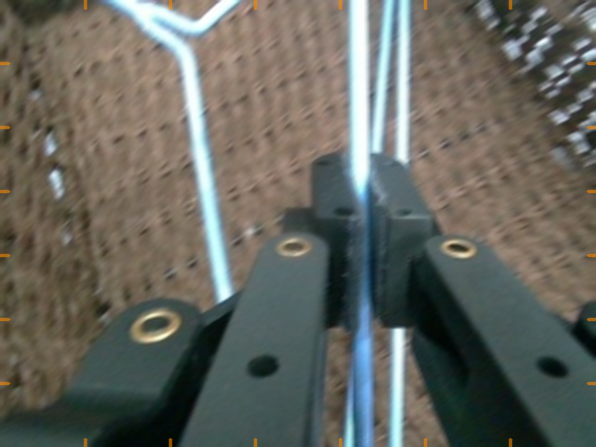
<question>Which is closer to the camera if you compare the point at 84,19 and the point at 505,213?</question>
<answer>Comparing the point at 84,19 with the point at 505,213, the nearer to the camera is the point at 505,213.</answer>
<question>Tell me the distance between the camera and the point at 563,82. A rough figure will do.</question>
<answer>The point at 563,82 is at a depth of 20 centimeters.</answer>
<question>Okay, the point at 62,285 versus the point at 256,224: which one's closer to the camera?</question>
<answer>Comparing the point at 62,285 and the point at 256,224, the smaller distance from the camera belongs to the point at 62,285.</answer>
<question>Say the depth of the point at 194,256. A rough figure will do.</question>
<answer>The camera sees the point at 194,256 at a depth of 19 centimeters.</answer>
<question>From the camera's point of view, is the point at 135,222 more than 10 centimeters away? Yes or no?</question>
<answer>yes</answer>
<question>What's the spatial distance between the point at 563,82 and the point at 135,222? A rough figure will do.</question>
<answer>Measured in 3D, the distance from the point at 563,82 to the point at 135,222 is 22 centimeters.</answer>
